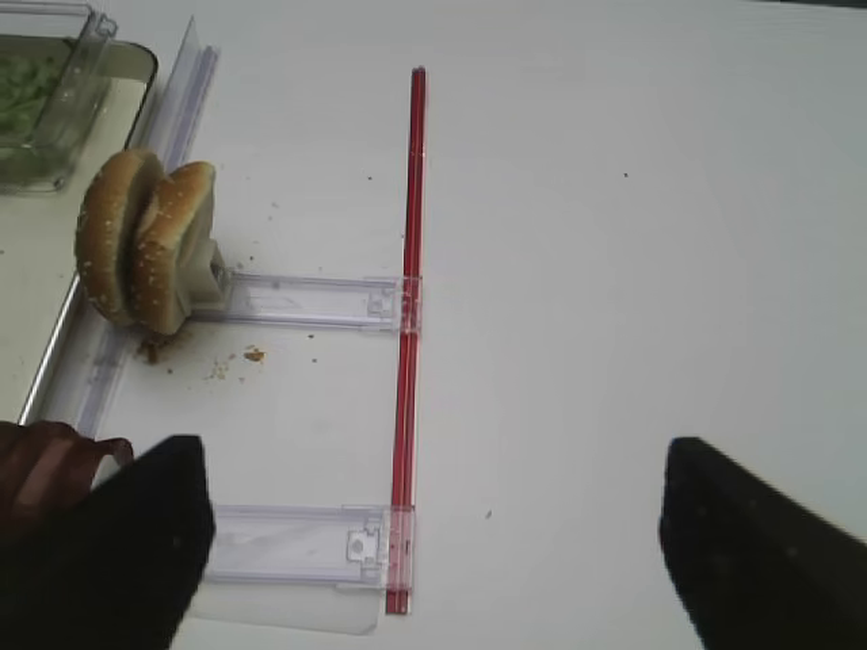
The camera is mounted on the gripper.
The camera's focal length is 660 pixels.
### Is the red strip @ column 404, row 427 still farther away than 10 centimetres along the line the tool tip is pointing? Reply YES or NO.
YES

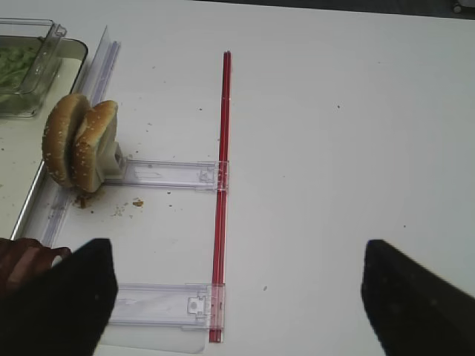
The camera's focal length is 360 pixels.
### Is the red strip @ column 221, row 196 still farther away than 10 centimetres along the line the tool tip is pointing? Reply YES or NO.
YES

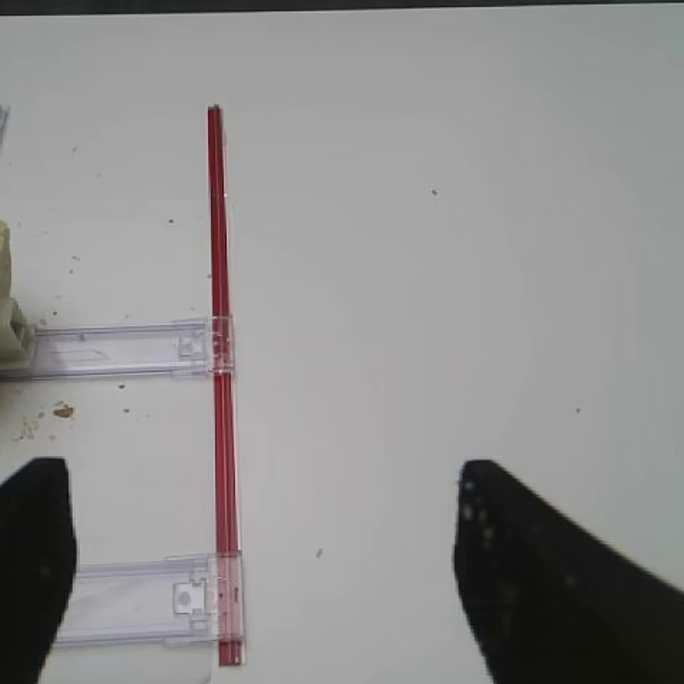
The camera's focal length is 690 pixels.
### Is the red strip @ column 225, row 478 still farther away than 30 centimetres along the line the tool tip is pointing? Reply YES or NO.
NO

